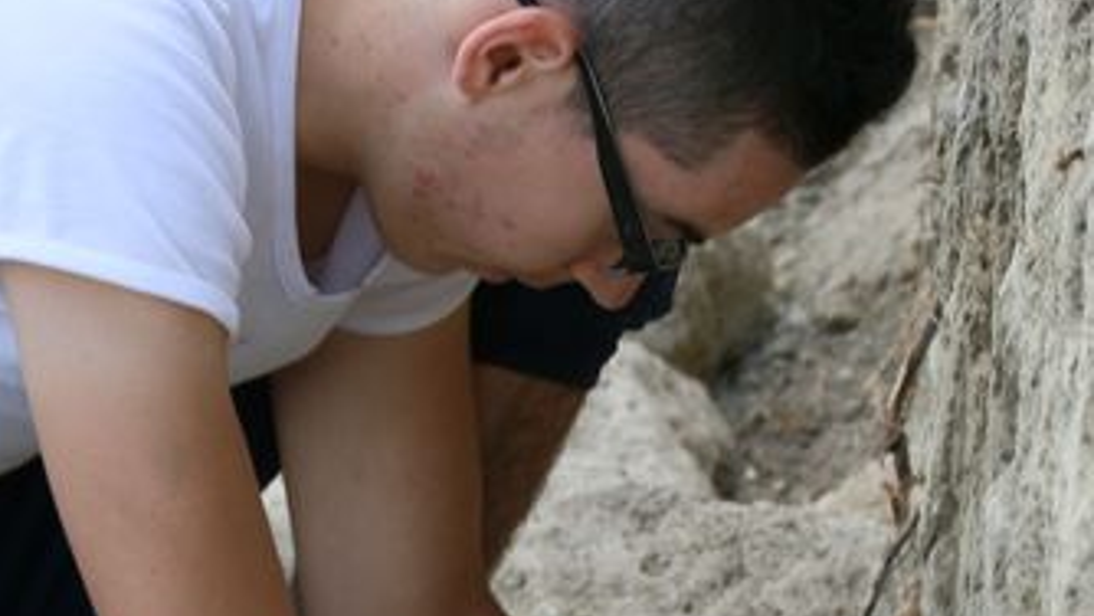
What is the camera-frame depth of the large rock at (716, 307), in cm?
446.5
